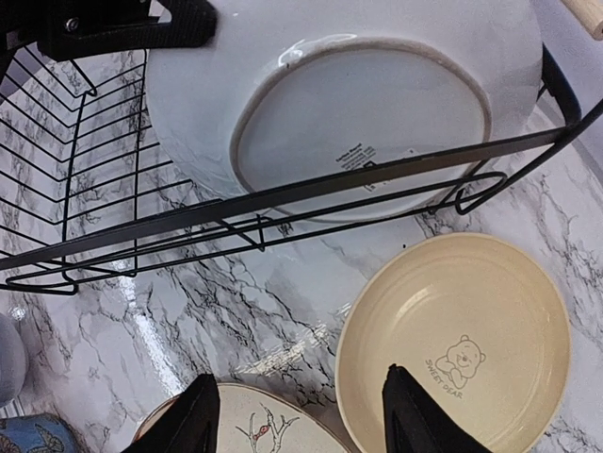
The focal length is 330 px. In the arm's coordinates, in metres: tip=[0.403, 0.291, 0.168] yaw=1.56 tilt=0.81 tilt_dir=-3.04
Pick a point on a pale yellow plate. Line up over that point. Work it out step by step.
Pale yellow plate: at (462, 310)
Where the gripper would land: (320, 356)
Offset right in the image ≈ 0.116 m
Offset up in the image ≈ 0.029 m
Image right, in the arm's axes = (cos(yaw), sin(yaw)) = (cos(1.56), sin(1.56)) = (0.011, 1.000)
Image up, in the arm's axes = (-sin(yaw), cos(yaw)) = (-1.000, 0.011)
Move = offset right × image right + offset up × image up = 0.116 × (0.011, 1.000) + 0.029 × (-1.000, 0.011) = (-0.028, 0.116) m
Target = tip + move = (0.403, 0.291) + (-0.028, 0.116) = (0.375, 0.407) m
Length of the move = √((-0.028)² + 0.116²) = 0.119 m
Lined up to begin with (within 0.02 m)? 0.119 ≥ 0.02, so no
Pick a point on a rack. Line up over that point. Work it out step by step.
Rack: at (101, 208)
Where the gripper would land: (320, 356)
Offset right in the image ≈ -0.230 m
Offset up in the image ≈ 0.138 m
Image right, in the arm's axes = (cos(yaw), sin(yaw)) = (cos(1.56), sin(1.56)) = (0.011, 1.000)
Image up, in the arm's axes = (-sin(yaw), cos(yaw)) = (-1.000, 0.011)
Move = offset right × image right + offset up × image up = -0.230 × (0.011, 1.000) + 0.138 × (-1.000, 0.011) = (-0.141, -0.228) m
Target = tip + move = (0.403, 0.291) + (-0.141, -0.228) = (0.262, 0.063) m
Length of the move = √((-0.141)² + (-0.228)²) = 0.268 m
Lined up to begin with (within 0.02 m)? 0.268 ≥ 0.02, so no
